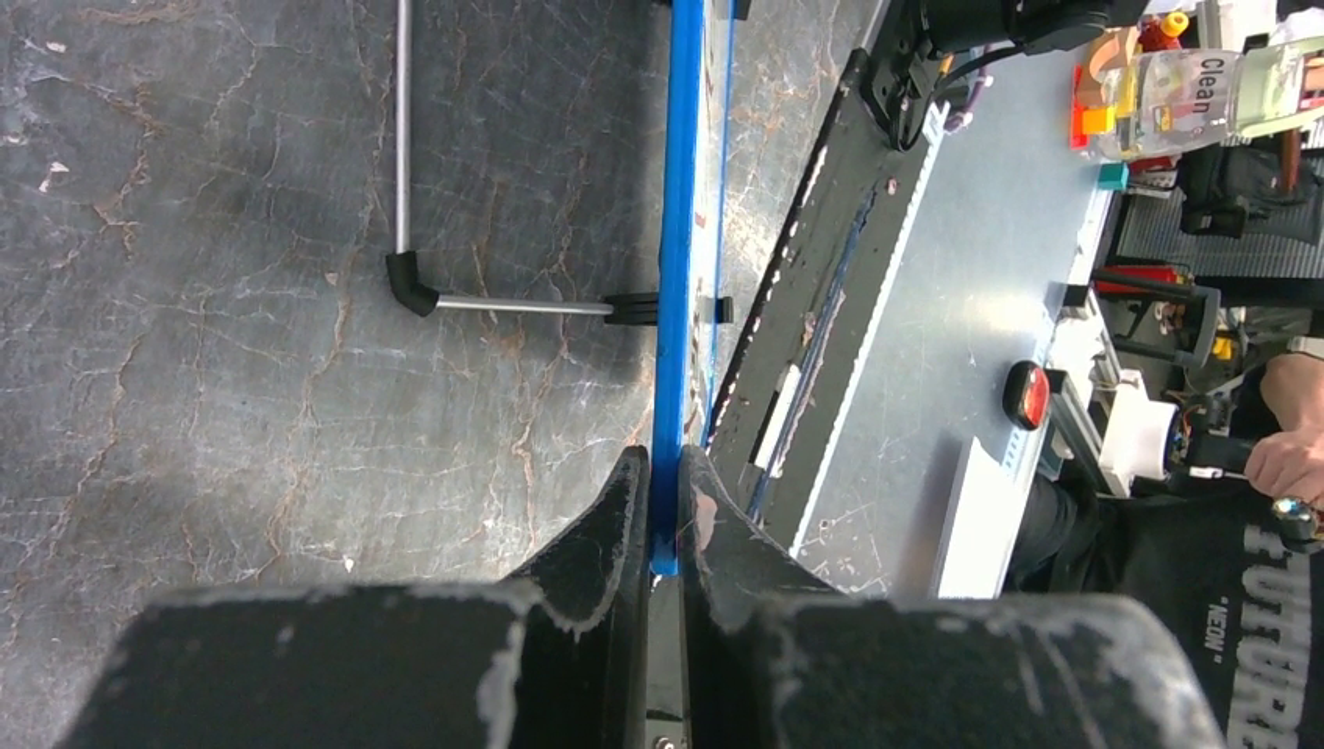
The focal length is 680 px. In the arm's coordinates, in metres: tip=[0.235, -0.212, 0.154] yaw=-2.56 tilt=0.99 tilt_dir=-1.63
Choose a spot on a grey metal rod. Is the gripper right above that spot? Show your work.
Grey metal rod: at (469, 303)
Spot straight below the gripper: (404, 384)
Offset right in the picture ≈ 0.027 m
Offset up in the picture ≈ 0.030 m
Picture right, in the arm's axes = (cos(yaw), sin(yaw)) = (cos(-2.56), sin(-2.56)) = (-0.836, -0.549)
Picture up, in the arm's axes = (-sin(yaw), cos(yaw)) = (0.549, -0.836)
Move = offset right × picture right + offset up × picture up = 0.027 × (-0.836, -0.549) + 0.030 × (0.549, -0.836) = (-0.006, -0.040) m
Target = tip + move = (0.235, -0.212) + (-0.006, -0.040) = (0.229, -0.252) m
Distance to move = √((-0.006)² + (-0.040)²) = 0.040 m
Lined up (within 0.02 m)? 0.040 ≥ 0.02, so no
